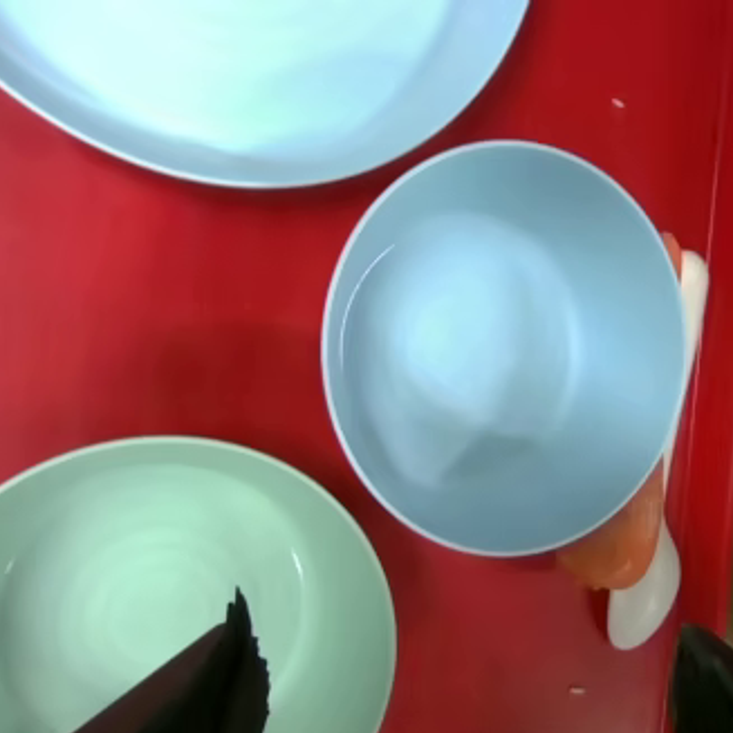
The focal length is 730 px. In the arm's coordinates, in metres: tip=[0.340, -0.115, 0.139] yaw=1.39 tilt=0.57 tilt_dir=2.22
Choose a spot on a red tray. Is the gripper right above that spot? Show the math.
Red tray: pixel (50, 301)
Going straight down, the gripper lands at: (291, 506)
Error right in the picture ~ -0.063 m
Error up in the picture ~ 0.058 m
Picture right, in the arm's axes = (cos(yaw), sin(yaw)) = (cos(1.39), sin(1.39)) = (0.180, 0.984)
Picture up, in the arm's axes = (-sin(yaw), cos(yaw)) = (-0.984, 0.180)
Move = error right * picture right + error up * picture up = -0.063 * (0.180, 0.984) + 0.058 * (-0.984, 0.180) = (-0.068, -0.052) m
New position = tip + move = (0.340, -0.115) + (-0.068, -0.052) = (0.272, -0.167) m
Distance to move = sqrt((-0.068)**2 + (-0.052)**2) = 0.086 m
Lined up (within 0.02 m)? 0.086 >= 0.02, so no
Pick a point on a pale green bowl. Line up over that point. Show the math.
Pale green bowl: pixel (86, 570)
Going straight down, the gripper lands at: (291, 506)
Error right in the picture ~ -0.055 m
Error up in the picture ~ -0.020 m
Picture right, in the arm's axes = (cos(yaw), sin(yaw)) = (cos(1.39), sin(1.39)) = (0.180, 0.984)
Picture up, in the arm's axes = (-sin(yaw), cos(yaw)) = (-0.984, 0.180)
Move = error right * picture right + error up * picture up = -0.055 * (0.180, 0.984) + (-0.020) * (-0.984, 0.180) = (0.010, -0.058) m
New position = tip + move = (0.340, -0.115) + (0.010, -0.058) = (0.350, -0.173) m
Distance to move = sqrt(0.010**2 + (-0.058)**2) = 0.059 m
Lined up to begin with (within 0.02 m)? 0.059 >= 0.02, so no
